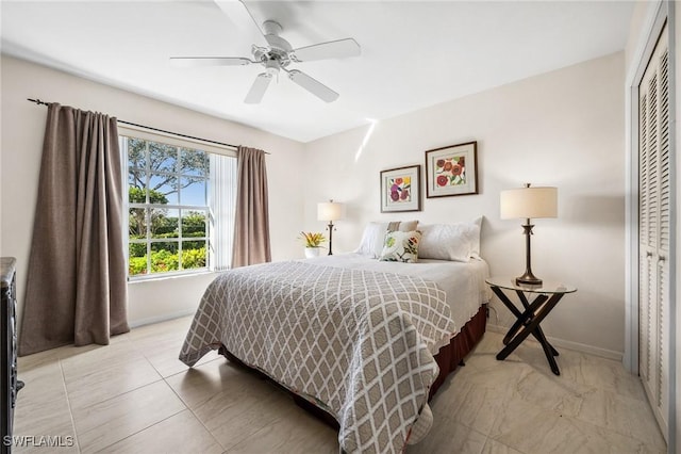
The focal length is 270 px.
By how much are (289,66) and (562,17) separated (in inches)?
79.0

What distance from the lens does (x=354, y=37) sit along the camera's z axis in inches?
80.2

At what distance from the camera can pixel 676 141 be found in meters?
1.16

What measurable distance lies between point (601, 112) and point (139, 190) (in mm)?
4480

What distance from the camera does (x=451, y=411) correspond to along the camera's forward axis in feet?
5.11

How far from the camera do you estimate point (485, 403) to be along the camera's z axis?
1.63 meters

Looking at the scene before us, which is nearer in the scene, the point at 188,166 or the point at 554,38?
the point at 554,38

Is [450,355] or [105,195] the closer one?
[450,355]

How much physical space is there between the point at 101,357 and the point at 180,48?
8.40 ft

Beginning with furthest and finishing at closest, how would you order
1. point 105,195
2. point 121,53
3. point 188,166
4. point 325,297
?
point 188,166
point 105,195
point 121,53
point 325,297

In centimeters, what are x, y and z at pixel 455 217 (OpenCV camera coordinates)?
(126, -10, 300)

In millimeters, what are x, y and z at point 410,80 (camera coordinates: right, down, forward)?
(669, -1404, 2629)

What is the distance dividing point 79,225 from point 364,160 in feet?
10.4

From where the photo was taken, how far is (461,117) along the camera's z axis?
2.95m

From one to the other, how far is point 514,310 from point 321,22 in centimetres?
260

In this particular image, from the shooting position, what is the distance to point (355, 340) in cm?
130

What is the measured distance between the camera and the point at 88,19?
1866 mm

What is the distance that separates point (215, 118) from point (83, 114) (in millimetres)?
1308

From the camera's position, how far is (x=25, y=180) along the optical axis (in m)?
2.33

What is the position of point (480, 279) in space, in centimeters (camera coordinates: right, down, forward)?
(124, 47, 242)

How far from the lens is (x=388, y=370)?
1.19m

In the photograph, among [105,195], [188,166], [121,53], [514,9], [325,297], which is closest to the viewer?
[325,297]

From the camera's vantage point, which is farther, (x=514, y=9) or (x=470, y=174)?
(x=470, y=174)
